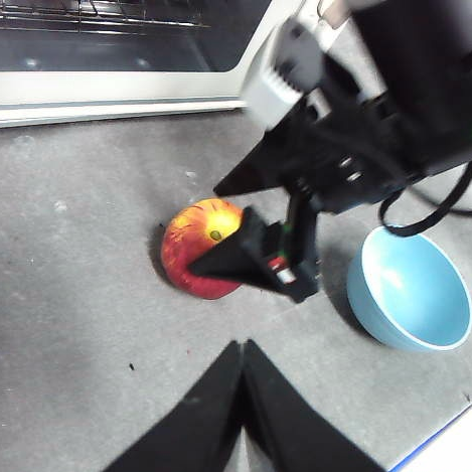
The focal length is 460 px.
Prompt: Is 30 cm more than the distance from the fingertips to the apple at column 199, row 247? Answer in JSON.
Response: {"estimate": true}

